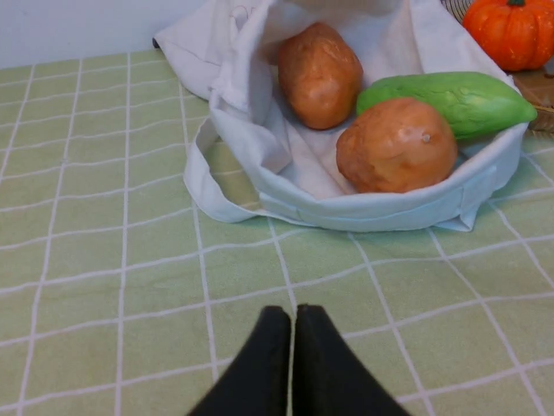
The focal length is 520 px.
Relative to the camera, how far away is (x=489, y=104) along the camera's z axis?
0.993 feet

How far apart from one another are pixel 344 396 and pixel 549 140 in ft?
1.20

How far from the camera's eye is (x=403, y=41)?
0.39 metres

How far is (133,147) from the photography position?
412 mm

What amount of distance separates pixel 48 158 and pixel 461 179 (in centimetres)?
30.7

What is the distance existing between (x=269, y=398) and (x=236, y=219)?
259mm

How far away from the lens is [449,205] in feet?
0.98

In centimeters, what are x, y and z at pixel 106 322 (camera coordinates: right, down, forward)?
(-9.3, 6.2, 28.5)

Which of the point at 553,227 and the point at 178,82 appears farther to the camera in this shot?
the point at 178,82

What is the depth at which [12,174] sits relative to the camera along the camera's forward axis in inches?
15.58

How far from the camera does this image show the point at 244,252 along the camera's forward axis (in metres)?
0.32

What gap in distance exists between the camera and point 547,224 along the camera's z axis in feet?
1.04

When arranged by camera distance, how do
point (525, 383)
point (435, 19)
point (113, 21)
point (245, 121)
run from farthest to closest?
point (113, 21), point (435, 19), point (245, 121), point (525, 383)

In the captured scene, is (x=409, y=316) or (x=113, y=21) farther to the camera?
(x=113, y=21)

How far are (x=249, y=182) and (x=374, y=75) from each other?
13.8cm

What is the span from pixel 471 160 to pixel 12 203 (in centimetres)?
30.6

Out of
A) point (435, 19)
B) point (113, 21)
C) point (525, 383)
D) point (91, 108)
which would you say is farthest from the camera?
point (113, 21)

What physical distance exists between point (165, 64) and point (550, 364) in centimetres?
42.3

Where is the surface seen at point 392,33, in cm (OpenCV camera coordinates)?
(8.8, -13.3, 39.9)

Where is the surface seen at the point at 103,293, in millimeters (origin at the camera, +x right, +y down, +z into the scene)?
(-100, 49, 301)

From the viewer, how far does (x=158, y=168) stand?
388mm

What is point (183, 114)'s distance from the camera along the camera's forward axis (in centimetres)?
44.5
